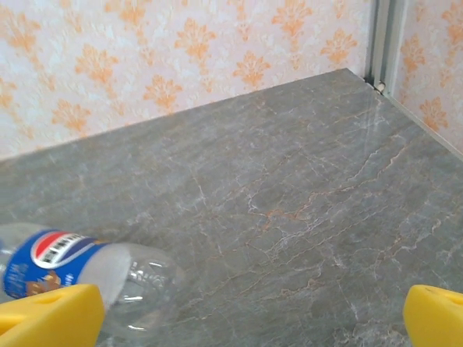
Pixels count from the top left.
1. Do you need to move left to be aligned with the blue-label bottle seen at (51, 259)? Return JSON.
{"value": true}
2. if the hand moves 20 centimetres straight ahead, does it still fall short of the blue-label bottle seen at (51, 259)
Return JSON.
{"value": false}
